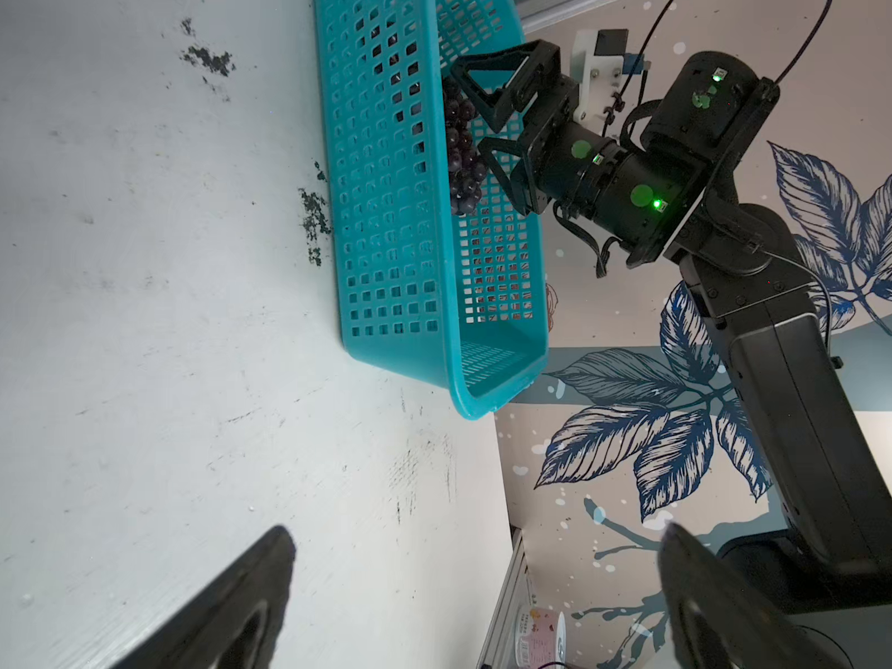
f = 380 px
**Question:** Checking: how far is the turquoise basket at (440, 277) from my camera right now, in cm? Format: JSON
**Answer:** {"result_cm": 19.8}

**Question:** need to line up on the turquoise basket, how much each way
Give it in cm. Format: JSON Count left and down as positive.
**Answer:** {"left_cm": 1.8, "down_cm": -2.0}

